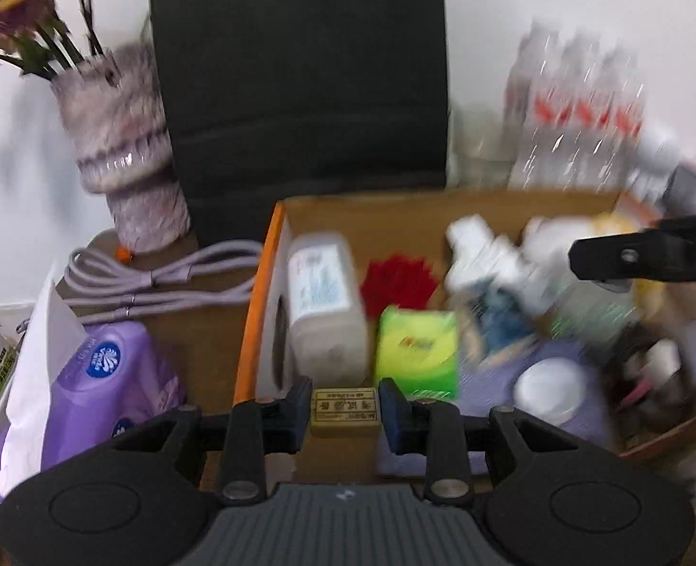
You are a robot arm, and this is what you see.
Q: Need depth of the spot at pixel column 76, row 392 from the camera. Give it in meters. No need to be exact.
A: ~0.14 m
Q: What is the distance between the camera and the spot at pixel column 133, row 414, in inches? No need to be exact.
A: ~6 in
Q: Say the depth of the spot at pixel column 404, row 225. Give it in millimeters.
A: ~284 mm
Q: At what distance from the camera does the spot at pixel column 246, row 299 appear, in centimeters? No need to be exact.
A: ~29 cm
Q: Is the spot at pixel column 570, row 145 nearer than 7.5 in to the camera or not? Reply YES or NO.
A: NO
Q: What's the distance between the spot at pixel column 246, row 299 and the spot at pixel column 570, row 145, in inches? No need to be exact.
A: ~16 in
